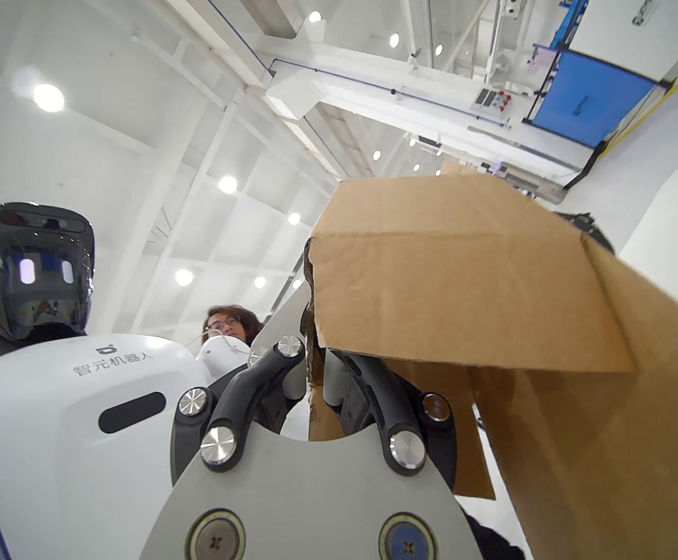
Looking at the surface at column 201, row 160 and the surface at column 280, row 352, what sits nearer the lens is the surface at column 280, row 352.
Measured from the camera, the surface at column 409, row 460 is 6 centimetres away.
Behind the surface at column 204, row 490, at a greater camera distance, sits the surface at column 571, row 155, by 244 centimetres.
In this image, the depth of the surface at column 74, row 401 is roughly 23 centimetres.
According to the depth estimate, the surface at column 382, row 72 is 301 centimetres from the camera.
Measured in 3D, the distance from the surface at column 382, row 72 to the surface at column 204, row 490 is 398 centimetres.
